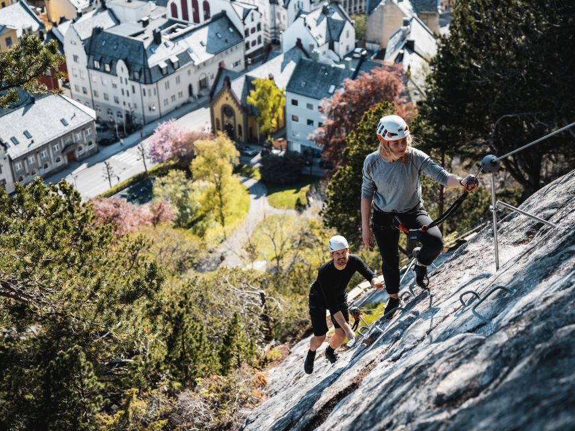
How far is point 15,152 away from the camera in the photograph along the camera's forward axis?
6230 cm

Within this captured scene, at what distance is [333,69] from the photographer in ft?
204

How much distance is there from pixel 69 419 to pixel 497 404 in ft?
43.3

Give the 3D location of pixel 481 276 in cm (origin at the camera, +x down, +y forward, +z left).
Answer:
(109, 1172, -348)

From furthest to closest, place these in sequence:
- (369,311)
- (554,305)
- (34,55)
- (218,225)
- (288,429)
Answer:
(218,225) > (369,311) > (34,55) > (288,429) > (554,305)

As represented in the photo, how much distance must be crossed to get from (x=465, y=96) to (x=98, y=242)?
17.6m

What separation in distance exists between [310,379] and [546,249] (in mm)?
5856

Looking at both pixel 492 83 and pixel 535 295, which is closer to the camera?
pixel 535 295

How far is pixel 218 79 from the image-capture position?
232 ft

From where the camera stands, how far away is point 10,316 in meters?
17.1

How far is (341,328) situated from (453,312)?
2554mm

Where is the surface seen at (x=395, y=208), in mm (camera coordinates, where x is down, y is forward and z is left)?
(-130, 11432, -1893)

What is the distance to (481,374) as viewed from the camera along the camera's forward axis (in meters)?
7.47

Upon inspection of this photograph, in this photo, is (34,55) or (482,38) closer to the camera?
(34,55)

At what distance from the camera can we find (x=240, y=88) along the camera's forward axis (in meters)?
69.5

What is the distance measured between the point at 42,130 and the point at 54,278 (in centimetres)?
5298

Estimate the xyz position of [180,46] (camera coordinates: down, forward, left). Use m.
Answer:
(-20.15, 78.23, 12.78)

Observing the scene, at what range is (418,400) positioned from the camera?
790 centimetres

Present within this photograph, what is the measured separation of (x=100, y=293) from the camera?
16.9 m

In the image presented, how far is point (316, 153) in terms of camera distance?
66.6 metres

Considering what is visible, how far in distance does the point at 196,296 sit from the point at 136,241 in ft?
9.90

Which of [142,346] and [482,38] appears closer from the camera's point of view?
[142,346]

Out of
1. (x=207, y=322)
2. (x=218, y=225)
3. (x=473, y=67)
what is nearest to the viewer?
(x=207, y=322)
